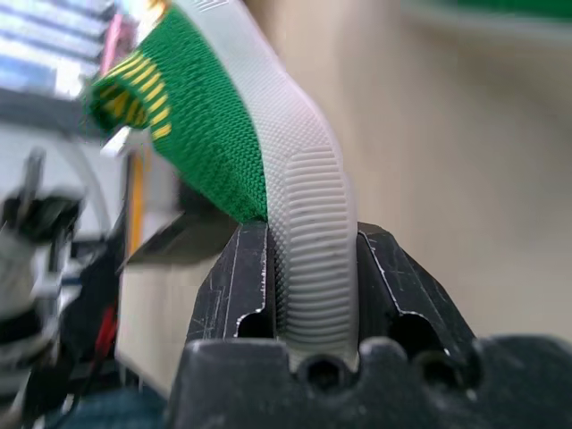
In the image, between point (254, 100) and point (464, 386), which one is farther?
point (254, 100)

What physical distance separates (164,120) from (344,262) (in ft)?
0.24

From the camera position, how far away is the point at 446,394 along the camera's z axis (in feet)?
0.18

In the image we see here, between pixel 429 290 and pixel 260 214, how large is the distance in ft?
0.14

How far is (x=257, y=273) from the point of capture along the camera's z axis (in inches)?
2.61

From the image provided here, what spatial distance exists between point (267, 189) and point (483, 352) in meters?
0.05

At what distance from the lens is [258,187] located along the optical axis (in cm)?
8.9

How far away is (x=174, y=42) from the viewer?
115 mm

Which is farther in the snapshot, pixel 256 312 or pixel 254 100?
pixel 254 100

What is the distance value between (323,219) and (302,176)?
0.037 feet

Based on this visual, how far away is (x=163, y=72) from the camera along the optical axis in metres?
0.11

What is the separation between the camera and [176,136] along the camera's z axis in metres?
0.11

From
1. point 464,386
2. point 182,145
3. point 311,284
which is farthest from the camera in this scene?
point 182,145

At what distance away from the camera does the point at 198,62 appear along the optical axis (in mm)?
110

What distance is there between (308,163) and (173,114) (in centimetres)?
5.0

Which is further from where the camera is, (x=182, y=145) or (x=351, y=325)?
(x=182, y=145)

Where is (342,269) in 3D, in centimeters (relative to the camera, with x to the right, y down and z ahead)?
(1.3, 1.2, 7.6)

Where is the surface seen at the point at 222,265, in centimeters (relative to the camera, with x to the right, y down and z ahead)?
(-1.2, 1.0, 7.0)

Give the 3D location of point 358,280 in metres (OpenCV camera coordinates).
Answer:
(0.017, 0.014, 0.077)

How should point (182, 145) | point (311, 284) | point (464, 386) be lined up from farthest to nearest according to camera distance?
point (182, 145), point (311, 284), point (464, 386)

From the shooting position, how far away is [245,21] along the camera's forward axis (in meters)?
0.11

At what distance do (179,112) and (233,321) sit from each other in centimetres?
7.1

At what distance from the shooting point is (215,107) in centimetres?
10.3
